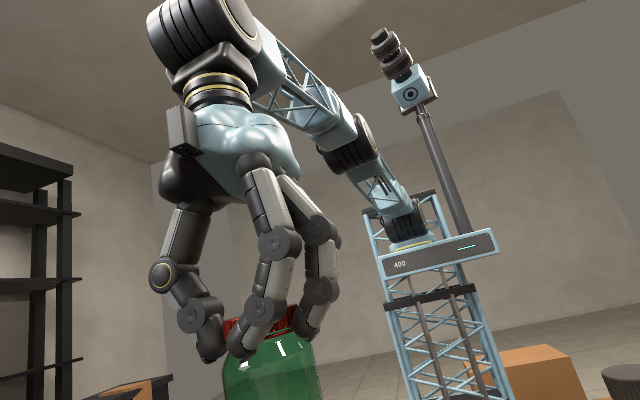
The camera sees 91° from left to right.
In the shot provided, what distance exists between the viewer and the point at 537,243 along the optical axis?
514.0 centimetres

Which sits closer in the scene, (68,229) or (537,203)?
(68,229)

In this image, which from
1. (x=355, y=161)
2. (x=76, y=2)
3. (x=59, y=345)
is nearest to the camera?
(x=355, y=161)

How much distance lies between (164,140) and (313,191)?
9.882 ft

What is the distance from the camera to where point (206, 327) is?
0.23 m

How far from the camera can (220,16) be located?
272mm

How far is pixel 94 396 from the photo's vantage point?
2367 millimetres

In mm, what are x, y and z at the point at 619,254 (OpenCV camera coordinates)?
(4565, 831, 4811)

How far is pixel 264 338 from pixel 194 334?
0.06 m

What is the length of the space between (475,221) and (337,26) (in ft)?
13.28

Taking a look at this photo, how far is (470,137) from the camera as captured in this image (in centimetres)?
580.2

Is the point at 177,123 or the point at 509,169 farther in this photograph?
the point at 509,169

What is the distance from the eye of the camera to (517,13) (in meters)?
3.46

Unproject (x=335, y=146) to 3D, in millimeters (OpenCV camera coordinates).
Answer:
(33, -113, 664)

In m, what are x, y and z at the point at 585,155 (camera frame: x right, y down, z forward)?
(4.397, -0.737, 5.227)

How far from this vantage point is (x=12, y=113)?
10.126 ft

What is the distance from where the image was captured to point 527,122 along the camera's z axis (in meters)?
5.59

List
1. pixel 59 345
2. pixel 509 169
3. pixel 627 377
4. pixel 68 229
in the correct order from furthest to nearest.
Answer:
pixel 509 169 > pixel 68 229 > pixel 59 345 > pixel 627 377

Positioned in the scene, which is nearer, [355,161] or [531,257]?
[355,161]

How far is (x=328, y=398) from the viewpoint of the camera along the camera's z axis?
372.9 cm

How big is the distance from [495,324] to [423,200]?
194.36 inches

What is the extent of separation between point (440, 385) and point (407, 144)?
17.905 feet

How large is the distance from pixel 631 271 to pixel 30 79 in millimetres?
7809
